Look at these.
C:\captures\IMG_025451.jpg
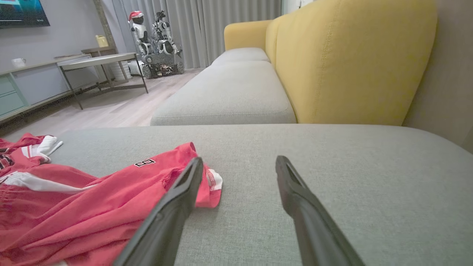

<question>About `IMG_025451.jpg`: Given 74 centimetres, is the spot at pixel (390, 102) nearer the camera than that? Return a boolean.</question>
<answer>True</answer>
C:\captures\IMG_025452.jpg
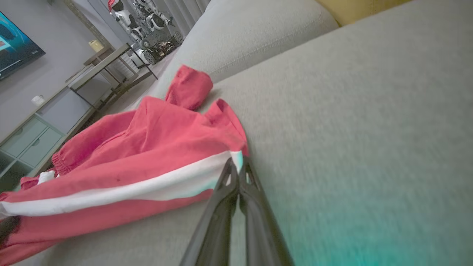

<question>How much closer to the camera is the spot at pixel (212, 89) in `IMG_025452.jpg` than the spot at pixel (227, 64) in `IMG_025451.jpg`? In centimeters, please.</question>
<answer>107.6 centimetres</answer>
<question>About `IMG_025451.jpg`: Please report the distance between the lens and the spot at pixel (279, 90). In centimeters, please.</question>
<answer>80.9 centimetres</answer>
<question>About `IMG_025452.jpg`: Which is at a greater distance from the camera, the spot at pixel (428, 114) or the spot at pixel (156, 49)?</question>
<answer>The spot at pixel (156, 49)</answer>
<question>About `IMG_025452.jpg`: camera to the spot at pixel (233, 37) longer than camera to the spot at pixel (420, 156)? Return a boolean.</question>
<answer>True</answer>
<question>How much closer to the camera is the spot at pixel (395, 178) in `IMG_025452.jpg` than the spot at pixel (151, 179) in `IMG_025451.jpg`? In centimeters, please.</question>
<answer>15.5 centimetres</answer>
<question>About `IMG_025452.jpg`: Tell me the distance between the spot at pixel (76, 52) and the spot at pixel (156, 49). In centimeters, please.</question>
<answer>110.2 centimetres</answer>
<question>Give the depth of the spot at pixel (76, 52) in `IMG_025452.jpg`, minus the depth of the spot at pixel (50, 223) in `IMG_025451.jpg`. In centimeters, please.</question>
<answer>231.8 centimetres</answer>
